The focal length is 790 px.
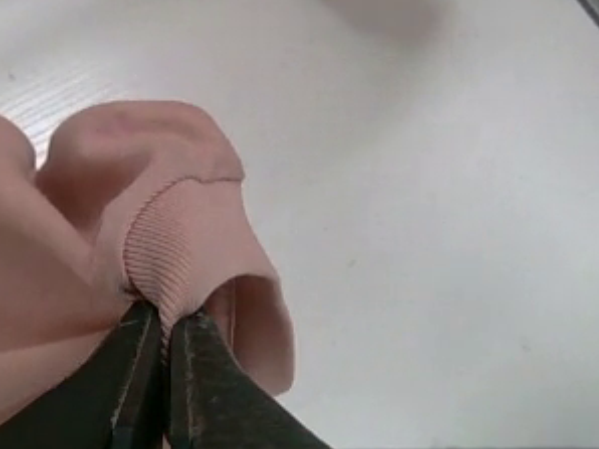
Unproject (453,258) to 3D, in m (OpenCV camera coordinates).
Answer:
(0.083, 0.019, 0.443)

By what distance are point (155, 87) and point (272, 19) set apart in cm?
8.7

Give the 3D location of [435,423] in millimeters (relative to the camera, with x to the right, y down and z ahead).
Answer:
(67, 99, 403)

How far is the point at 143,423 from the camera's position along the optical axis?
0.327 ft

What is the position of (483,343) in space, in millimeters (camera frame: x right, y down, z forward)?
(96, 63, 433)

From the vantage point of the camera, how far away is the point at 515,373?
43.6cm

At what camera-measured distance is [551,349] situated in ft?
1.486

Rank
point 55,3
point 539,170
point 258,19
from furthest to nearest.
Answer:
1. point 539,170
2. point 258,19
3. point 55,3

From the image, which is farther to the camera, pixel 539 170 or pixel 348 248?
pixel 539 170

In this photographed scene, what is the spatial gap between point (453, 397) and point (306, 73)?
0.189m

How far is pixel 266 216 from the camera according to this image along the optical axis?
39.9cm

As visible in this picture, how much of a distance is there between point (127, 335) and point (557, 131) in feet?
1.455

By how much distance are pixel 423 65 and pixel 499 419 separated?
207mm

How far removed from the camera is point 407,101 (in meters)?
0.467

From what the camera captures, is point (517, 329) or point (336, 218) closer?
point (336, 218)

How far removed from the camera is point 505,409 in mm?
425

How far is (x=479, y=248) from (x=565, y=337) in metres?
0.070

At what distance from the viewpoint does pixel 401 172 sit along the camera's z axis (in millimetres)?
447

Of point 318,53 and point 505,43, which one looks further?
point 505,43

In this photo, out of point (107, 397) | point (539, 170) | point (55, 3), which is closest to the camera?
point (107, 397)

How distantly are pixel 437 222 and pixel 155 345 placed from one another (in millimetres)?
338

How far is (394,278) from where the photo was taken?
1.382 ft

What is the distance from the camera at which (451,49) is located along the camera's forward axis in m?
0.497
